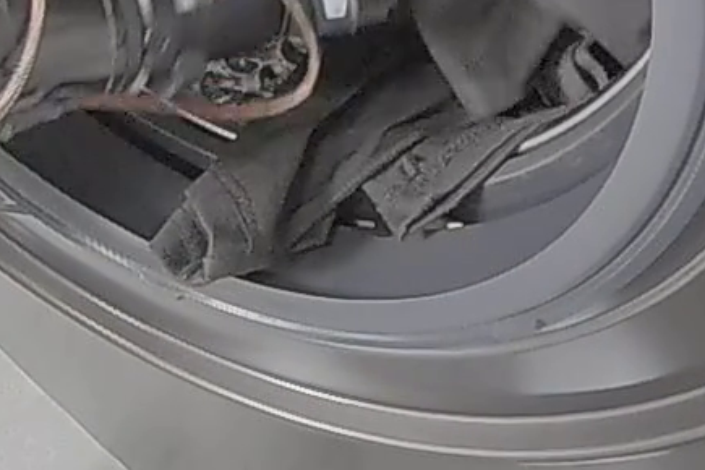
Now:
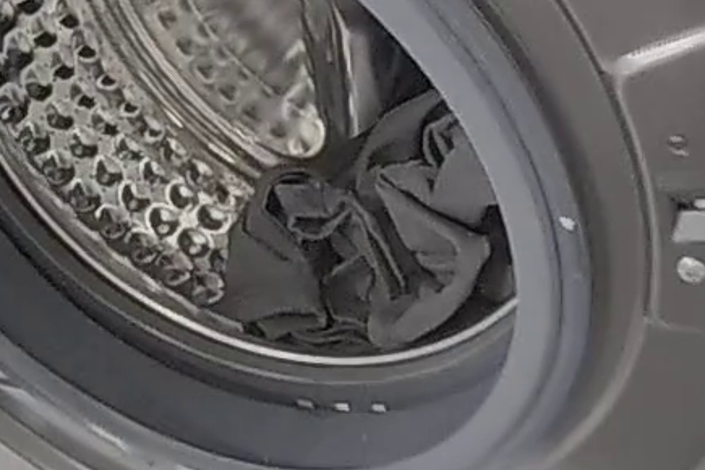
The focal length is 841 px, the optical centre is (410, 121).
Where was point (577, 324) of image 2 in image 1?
out of view
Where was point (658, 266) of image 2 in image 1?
out of view
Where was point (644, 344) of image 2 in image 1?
out of view
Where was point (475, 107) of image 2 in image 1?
out of view
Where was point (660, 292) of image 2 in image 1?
out of view
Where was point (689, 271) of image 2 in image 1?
out of view
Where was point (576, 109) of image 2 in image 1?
out of view
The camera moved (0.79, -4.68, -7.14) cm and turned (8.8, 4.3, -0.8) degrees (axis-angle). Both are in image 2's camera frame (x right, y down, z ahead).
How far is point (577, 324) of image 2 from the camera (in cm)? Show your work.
In image 1: out of view, so can't triangulate
Depth ≈ 24.7 cm
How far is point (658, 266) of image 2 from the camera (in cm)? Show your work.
In image 1: out of view, so can't triangulate
Depth ≈ 22.6 cm
